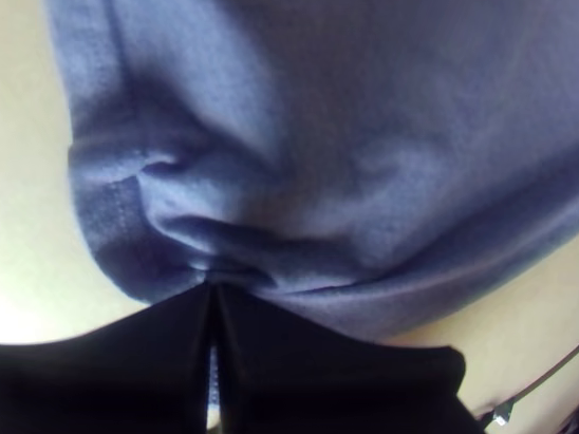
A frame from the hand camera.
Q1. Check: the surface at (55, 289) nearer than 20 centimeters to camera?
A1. Yes.

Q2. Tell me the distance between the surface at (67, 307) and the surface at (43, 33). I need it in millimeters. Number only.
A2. 104

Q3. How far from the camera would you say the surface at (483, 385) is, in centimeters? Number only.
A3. 21.6

